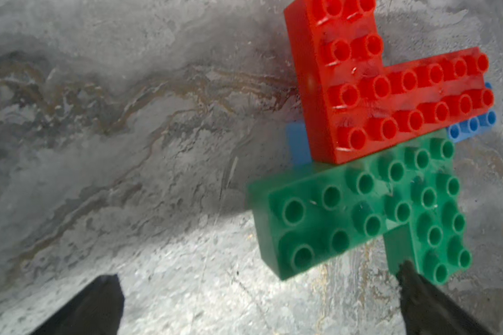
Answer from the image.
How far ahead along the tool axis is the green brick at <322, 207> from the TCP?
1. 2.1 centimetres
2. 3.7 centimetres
1.
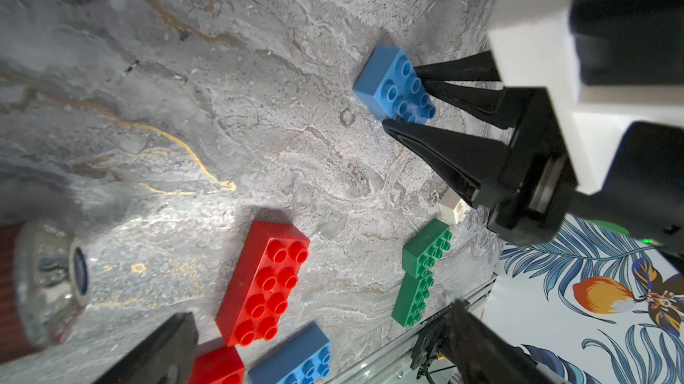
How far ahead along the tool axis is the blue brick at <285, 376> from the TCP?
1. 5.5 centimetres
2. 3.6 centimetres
1.
